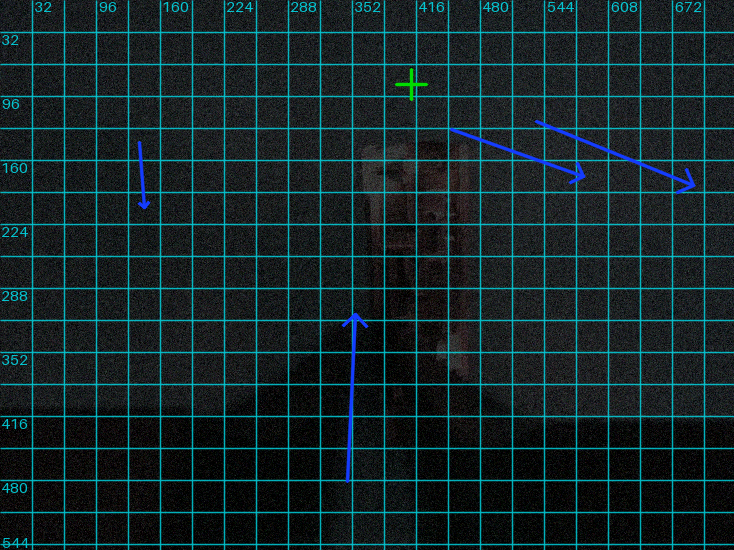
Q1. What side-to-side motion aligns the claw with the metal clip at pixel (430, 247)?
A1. That's 1.8cm right.

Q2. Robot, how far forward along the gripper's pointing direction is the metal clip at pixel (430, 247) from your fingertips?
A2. Roughly 1.6cm.

